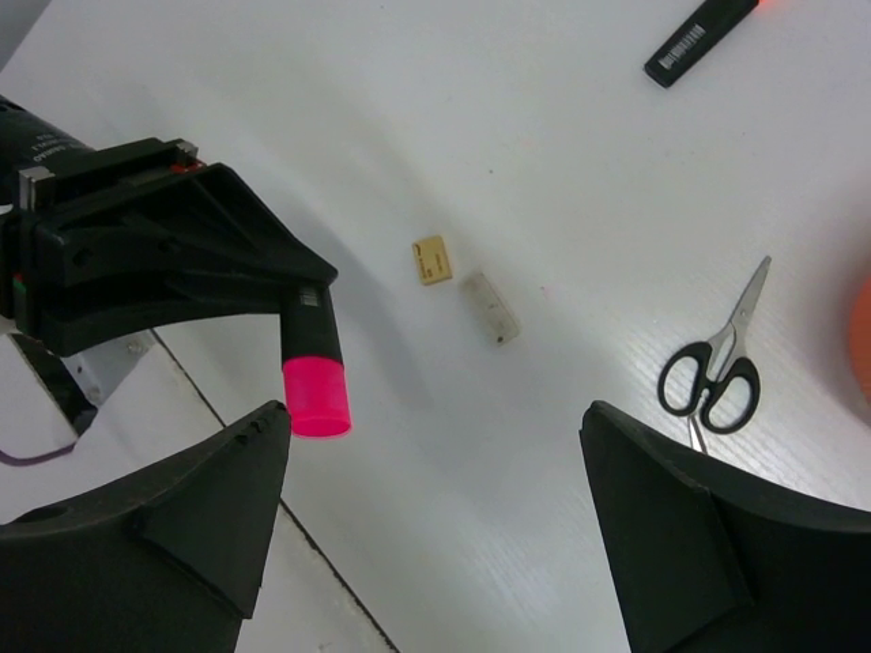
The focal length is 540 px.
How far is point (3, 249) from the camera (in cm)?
19.4
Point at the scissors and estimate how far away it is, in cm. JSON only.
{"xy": [705, 353], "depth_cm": 34.2}
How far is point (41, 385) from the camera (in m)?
0.507
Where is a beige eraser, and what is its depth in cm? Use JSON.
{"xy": [430, 255], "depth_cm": 39.3}
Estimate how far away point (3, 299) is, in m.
0.208
